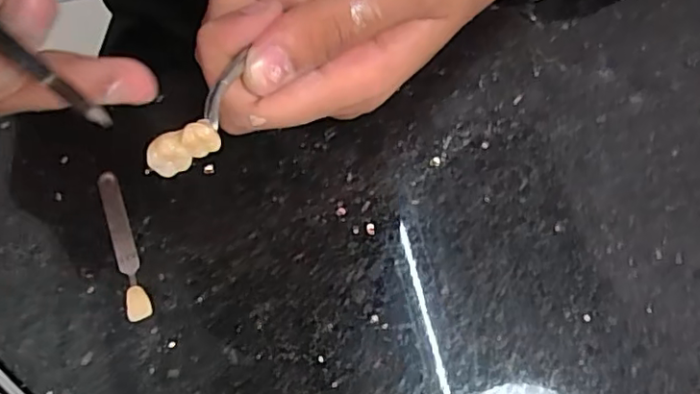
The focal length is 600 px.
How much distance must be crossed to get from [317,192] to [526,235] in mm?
78

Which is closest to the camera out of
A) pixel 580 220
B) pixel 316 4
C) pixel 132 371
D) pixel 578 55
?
pixel 316 4

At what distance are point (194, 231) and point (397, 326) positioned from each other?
0.261 ft

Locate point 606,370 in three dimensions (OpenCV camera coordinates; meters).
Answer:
(0.087, 0.059, 0.202)

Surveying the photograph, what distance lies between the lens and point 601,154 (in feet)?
0.751

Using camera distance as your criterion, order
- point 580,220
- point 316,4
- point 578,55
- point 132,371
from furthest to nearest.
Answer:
point 578,55, point 580,220, point 132,371, point 316,4

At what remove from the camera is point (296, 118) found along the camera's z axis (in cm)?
17.6

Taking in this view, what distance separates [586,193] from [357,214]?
86 millimetres

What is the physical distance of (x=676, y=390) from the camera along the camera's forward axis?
7.91 inches

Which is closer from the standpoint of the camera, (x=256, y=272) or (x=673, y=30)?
(x=256, y=272)

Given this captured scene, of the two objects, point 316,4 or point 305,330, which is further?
point 305,330

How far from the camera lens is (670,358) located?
0.204 metres

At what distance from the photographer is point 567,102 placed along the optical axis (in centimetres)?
23.6

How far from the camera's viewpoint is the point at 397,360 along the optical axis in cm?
20.2

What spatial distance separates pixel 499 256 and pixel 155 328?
123mm

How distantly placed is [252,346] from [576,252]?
0.120m

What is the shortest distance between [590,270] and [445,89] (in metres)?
0.087

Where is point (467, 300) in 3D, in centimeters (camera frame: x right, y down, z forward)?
(4.1, 3.6, 20.9)

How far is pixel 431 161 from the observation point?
0.739ft

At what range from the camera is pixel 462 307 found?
0.681ft

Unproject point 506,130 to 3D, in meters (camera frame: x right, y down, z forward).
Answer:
(0.060, -0.026, 0.231)

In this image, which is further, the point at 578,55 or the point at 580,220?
the point at 578,55

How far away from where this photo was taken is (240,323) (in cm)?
20.5
